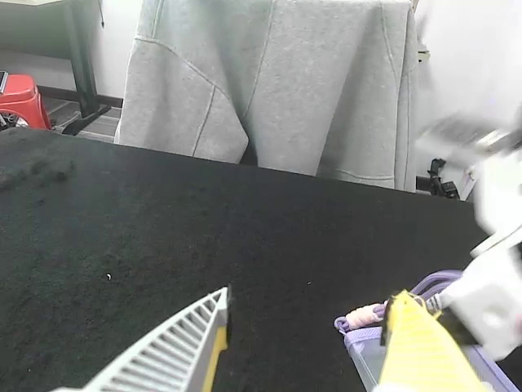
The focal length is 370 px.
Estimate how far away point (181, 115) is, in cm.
65.4
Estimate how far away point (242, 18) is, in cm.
60.7
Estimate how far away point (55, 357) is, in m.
0.30
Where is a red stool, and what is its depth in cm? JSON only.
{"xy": [20, 100], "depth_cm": 153.9}
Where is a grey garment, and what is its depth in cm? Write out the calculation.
Location: (311, 77)
Opposite edges: (127, 88), (414, 95)
Span in pixels = √((414 - 127)² + (95 - 88)²) = 287 px
Real span ≈ 52.6 cm
Depth = focal length × real span / span in pixels = 370 × 52.6 / 287 = 67.8 cm
